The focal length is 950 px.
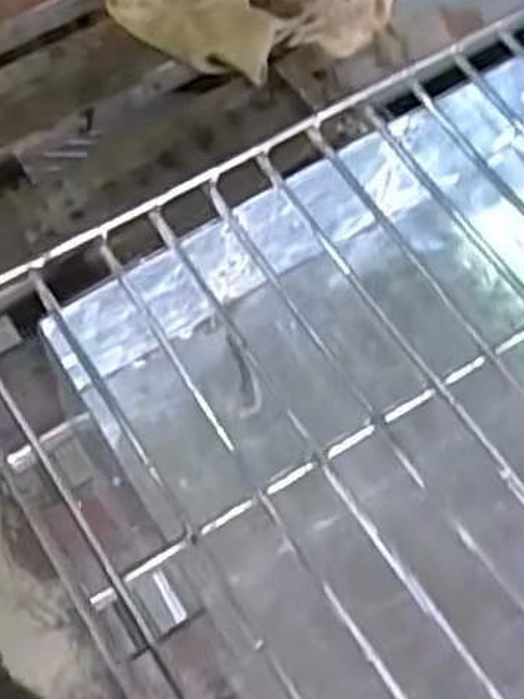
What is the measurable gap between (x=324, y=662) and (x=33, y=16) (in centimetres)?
39.5

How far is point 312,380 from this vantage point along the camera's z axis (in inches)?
13.87

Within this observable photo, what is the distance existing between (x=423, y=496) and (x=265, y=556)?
6.1cm

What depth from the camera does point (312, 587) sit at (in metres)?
0.326

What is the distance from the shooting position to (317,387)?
13.86 inches

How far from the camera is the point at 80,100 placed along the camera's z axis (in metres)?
0.511

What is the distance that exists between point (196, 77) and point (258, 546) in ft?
1.026

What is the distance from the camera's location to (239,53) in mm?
511

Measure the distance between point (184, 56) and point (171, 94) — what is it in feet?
0.093

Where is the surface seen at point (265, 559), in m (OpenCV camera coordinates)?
(0.001, 0.071, 0.328)

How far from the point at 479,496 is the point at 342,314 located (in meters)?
0.082

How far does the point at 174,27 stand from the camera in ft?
1.707

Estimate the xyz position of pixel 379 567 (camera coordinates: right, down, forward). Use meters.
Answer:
(0.039, 0.074, 0.330)

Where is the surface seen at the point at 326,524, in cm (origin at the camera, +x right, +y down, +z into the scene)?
(2.2, 6.0, 33.1)

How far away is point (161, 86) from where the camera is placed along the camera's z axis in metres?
0.534

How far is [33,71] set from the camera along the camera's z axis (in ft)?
1.700

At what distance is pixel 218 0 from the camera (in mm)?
519
